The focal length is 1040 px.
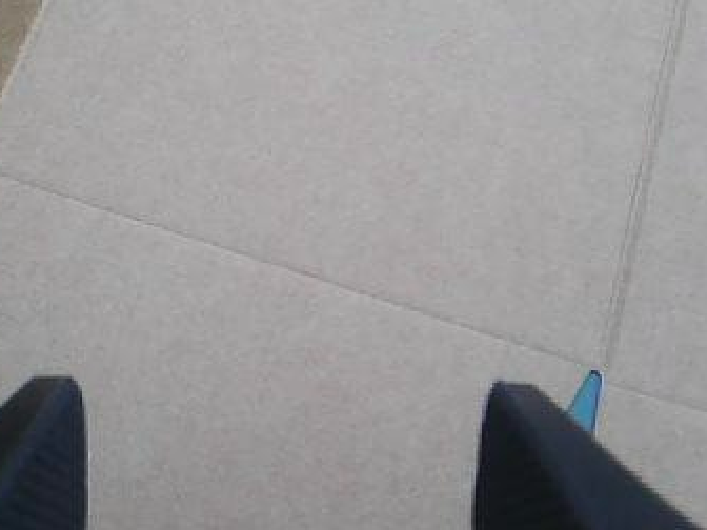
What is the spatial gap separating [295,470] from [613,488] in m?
0.19

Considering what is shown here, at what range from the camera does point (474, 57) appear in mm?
320

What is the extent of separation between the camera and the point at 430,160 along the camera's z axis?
309 mm

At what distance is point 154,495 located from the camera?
27.7 centimetres

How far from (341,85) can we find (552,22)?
0.07 meters

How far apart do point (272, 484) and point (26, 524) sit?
187 mm

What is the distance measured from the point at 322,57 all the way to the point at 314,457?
4.73 inches

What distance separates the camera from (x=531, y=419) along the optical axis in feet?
0.36

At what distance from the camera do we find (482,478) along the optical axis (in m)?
0.12

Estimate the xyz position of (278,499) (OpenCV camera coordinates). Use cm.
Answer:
(-2.0, 6.2, 28.0)

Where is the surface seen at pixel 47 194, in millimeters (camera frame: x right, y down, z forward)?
(-89, -20, 295)

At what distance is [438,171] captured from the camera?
1.010ft

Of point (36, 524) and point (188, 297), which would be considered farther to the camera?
point (188, 297)

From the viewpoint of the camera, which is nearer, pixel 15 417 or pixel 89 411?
pixel 15 417

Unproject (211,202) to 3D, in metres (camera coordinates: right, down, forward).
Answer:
(-0.041, -0.018, 0.299)

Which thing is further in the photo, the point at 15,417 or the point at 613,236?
the point at 613,236

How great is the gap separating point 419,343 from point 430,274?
2.0cm

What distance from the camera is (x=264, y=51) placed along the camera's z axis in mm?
316

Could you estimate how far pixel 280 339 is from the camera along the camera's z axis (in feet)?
0.95

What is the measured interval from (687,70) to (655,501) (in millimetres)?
245

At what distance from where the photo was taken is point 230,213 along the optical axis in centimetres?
29.9
